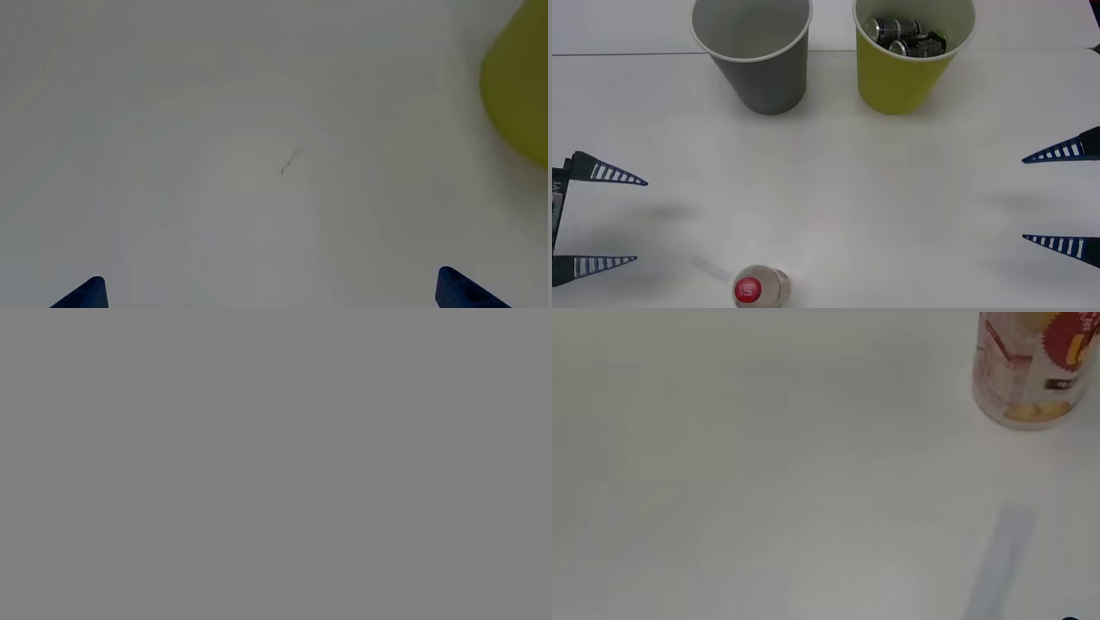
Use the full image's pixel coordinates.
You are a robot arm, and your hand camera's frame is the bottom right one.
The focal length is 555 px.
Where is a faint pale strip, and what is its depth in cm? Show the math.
Location: (995, 572)
Opposite edges: (980, 567), (1014, 580)
Apparent span = sqrt((1014 - 980)**2 + (580 - 567)**2) = 36 px
Actual span ~ 1.9 cm
Depth = focal length * actual span / apparent span = 555 * 1.9 / 36 = 29.3 cm
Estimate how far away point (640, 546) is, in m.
0.337
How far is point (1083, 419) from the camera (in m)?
0.337
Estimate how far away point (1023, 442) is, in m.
0.335
